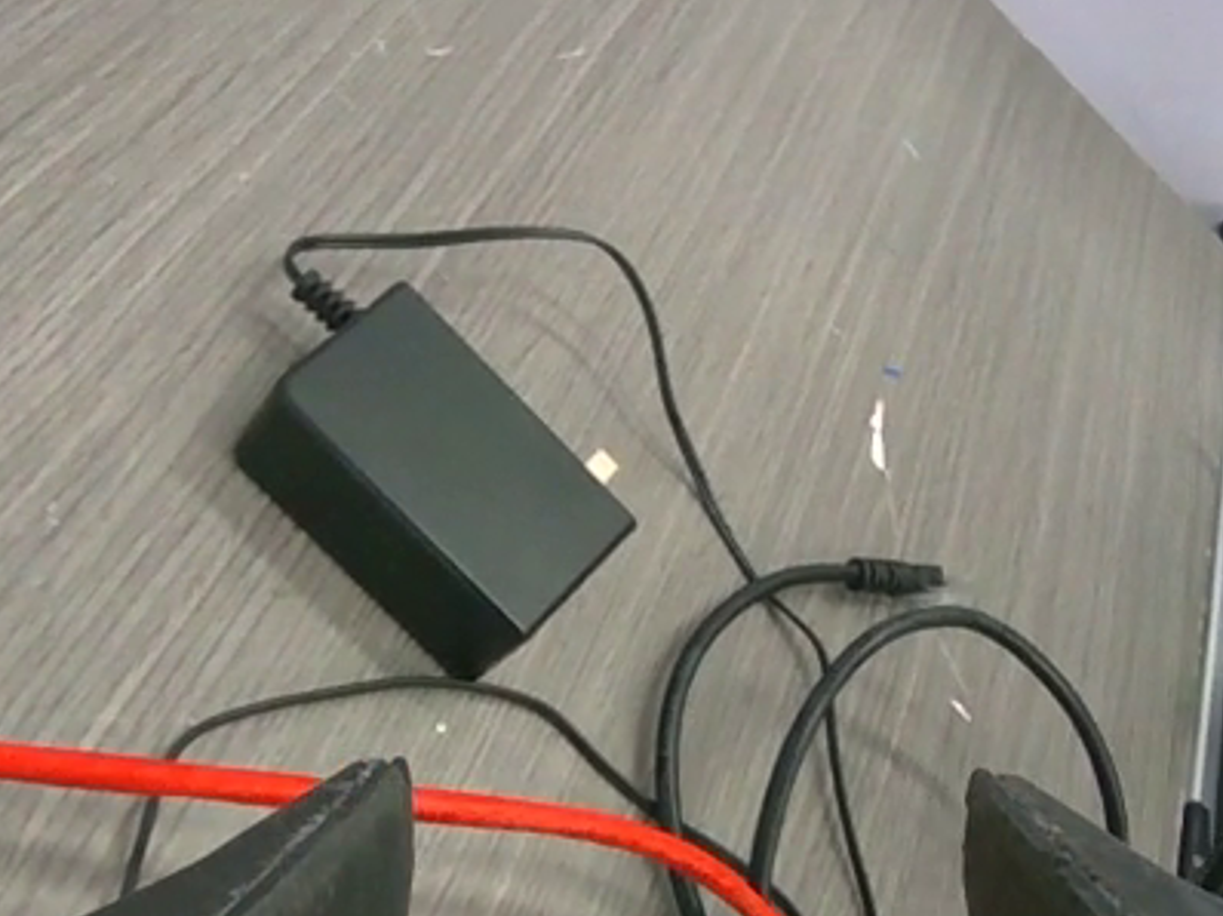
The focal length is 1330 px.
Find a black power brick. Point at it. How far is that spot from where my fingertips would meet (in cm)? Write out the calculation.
Where the fingertips would meet: pixel (683, 792), depth ≈ 14.9 cm
Black power brick: pixel (440, 493), depth ≈ 26.8 cm
Forward = object depth - fingertip depth = 26.8 - 14.9 = 11.9 cm
Right of the fingertips ≈ -5.1 cm
Down from the fingertips ≈ -4.6 cm
Straight-line distance = √(forward² + right² + down²) = √(11.9² + (-5.1)² + (-4.6)²) = 13.7 cm
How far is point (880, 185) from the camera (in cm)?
47.0
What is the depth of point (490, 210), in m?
0.35
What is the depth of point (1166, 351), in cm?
55.1
